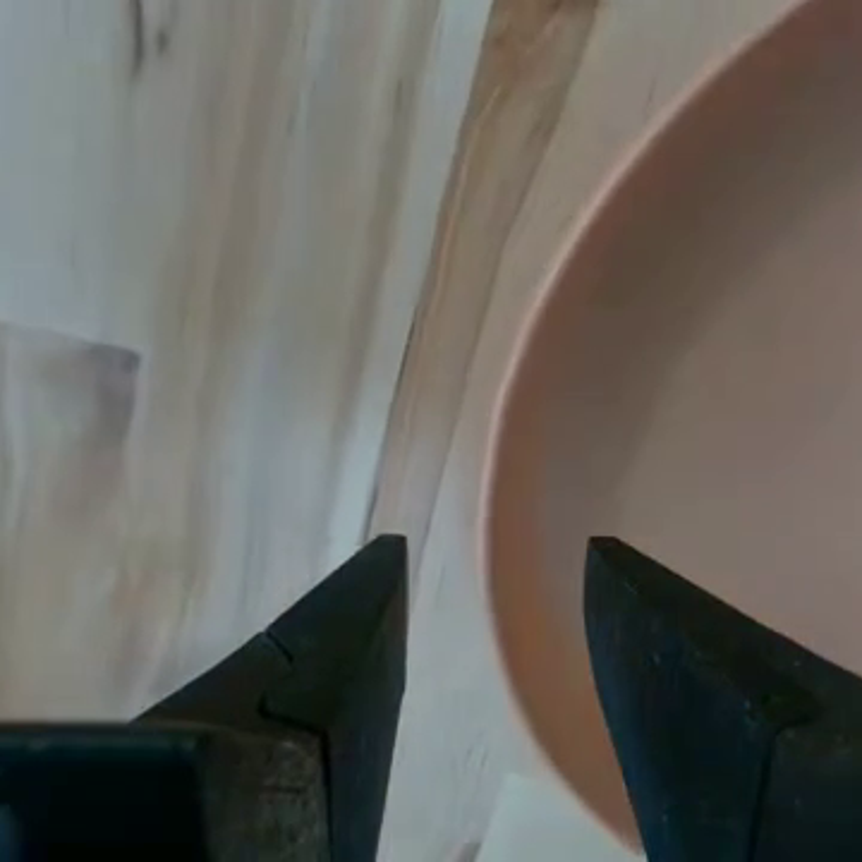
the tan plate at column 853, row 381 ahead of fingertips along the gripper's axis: 4.6 cm.
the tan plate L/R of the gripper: Right.
